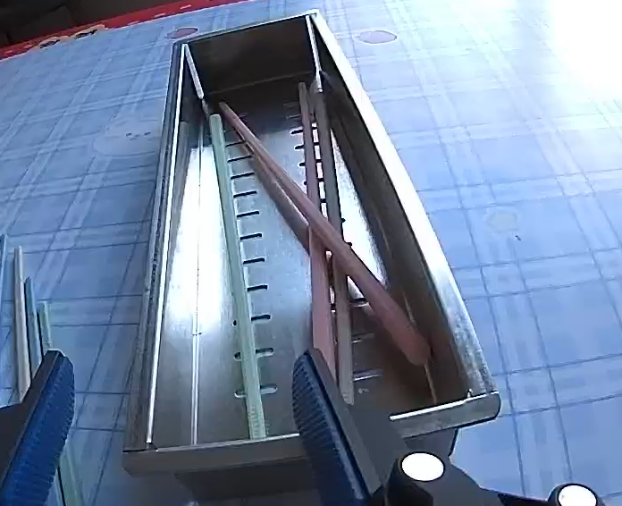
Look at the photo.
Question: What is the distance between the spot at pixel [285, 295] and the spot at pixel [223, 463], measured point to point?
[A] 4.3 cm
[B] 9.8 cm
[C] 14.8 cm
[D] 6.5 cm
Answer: [B]

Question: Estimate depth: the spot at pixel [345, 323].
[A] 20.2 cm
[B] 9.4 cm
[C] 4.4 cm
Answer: [A]

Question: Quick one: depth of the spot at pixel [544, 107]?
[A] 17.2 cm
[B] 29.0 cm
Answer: [B]

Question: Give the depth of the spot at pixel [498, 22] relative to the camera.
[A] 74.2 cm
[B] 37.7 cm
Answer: [B]

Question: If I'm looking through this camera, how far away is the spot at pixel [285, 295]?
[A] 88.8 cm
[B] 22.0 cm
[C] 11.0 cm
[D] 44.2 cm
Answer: [B]

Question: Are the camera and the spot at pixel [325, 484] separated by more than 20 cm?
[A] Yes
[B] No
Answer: [B]

